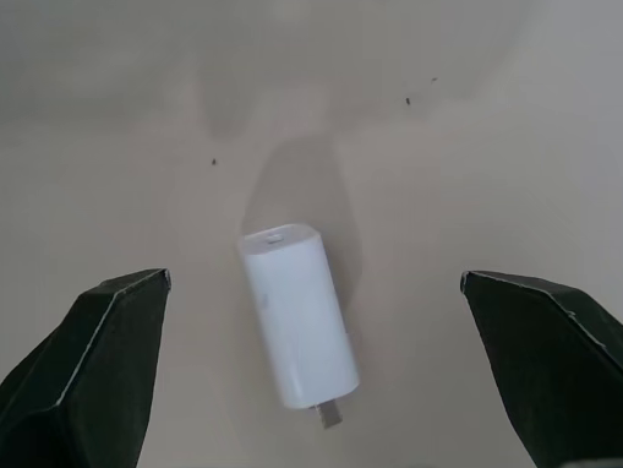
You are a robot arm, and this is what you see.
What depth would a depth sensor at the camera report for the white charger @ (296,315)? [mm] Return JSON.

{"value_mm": 147}

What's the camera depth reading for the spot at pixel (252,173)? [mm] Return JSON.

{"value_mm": 156}

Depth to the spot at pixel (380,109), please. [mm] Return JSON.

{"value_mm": 163}

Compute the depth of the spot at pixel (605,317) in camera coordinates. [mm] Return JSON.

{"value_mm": 73}

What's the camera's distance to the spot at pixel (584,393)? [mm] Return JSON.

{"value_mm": 70}

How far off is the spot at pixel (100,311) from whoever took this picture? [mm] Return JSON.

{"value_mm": 70}

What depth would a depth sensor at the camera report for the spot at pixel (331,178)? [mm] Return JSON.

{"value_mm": 162}

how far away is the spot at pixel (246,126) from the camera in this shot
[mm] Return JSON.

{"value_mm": 153}

